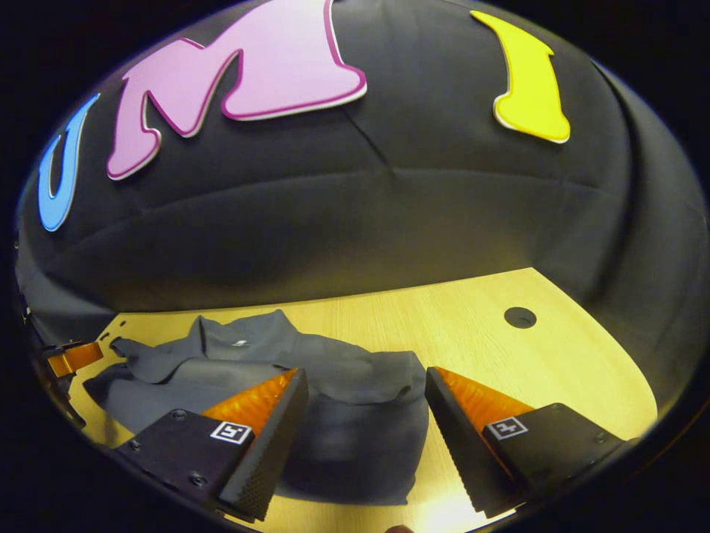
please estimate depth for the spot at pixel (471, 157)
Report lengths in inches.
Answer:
9.5 inches
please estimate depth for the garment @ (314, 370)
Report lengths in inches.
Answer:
9.6 inches
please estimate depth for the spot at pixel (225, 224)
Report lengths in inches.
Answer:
10.7 inches
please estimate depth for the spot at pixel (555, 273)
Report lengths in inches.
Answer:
15.2 inches
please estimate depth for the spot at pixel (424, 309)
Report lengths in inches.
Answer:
13.4 inches
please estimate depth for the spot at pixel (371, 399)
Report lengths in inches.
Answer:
7.7 inches
